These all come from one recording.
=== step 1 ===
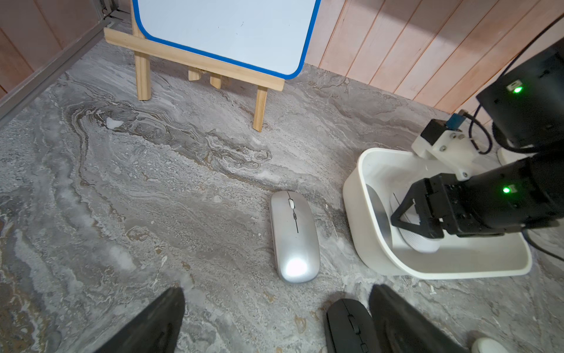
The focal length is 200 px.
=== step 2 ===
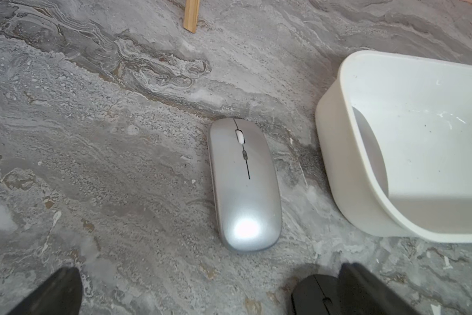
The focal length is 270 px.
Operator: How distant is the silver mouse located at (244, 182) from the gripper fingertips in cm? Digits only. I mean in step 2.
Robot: 12.7
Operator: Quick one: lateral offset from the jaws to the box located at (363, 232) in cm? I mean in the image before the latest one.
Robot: 10.6 right
